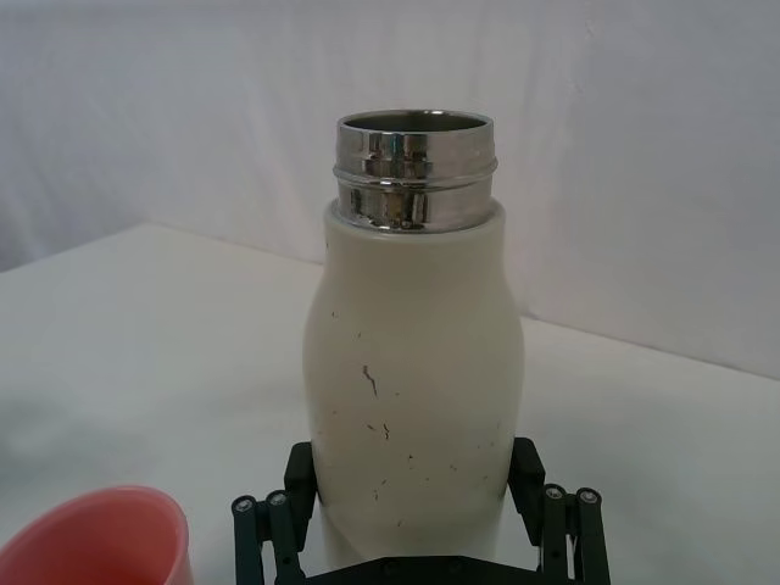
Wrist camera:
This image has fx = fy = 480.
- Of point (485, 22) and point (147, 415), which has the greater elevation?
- Point (485, 22) is higher.
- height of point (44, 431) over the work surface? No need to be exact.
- Its height is 0 mm.
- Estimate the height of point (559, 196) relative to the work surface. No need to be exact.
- It's 132 mm up.
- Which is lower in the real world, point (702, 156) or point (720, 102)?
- It's point (702, 156).
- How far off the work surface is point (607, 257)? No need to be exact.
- It's 84 mm up.
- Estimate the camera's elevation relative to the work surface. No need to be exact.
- The camera is at 244 mm.
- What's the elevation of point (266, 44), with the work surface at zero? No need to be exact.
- It's 253 mm up.
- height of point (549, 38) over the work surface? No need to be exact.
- Its height is 252 mm.
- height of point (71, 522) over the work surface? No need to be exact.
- It's 79 mm up.
